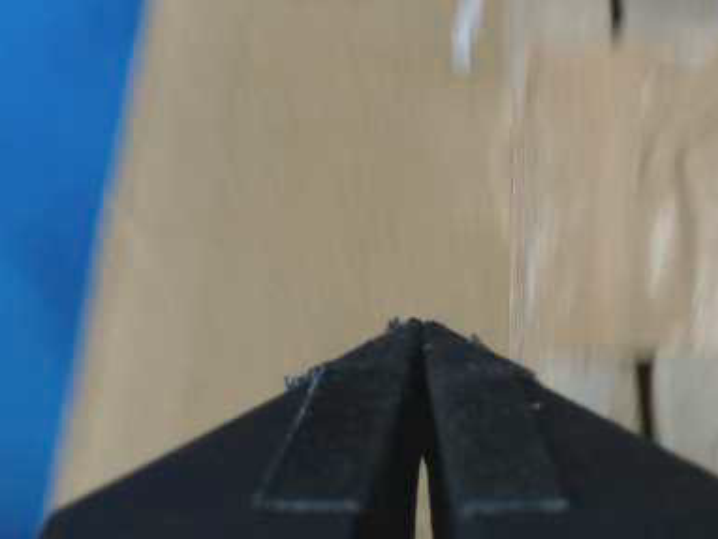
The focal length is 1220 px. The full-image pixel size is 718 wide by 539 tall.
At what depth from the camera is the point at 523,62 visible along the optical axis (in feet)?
0.923

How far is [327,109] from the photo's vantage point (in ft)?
0.908

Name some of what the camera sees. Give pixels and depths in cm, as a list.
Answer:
- tape [630, 203]: 25.7 cm

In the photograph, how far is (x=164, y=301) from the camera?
0.250 meters

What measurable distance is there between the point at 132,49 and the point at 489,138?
0.211 m

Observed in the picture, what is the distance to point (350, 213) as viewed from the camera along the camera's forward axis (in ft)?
0.856

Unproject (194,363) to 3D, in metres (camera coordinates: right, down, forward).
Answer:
(-0.032, 0.019, 0.242)

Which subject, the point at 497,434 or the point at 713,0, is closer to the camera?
the point at 497,434

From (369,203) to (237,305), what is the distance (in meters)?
0.037

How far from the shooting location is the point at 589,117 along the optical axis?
0.270 metres

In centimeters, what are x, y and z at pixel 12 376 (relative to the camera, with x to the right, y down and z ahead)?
(-10.3, 3.2, 36.9)

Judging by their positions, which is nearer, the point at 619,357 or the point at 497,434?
the point at 497,434

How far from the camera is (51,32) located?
0.450m

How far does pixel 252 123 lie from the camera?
27.5 centimetres

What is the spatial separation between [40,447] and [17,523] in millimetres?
23

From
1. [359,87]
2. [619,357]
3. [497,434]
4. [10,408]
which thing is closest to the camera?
[497,434]

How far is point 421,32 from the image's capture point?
0.288 metres

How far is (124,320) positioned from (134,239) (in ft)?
0.064
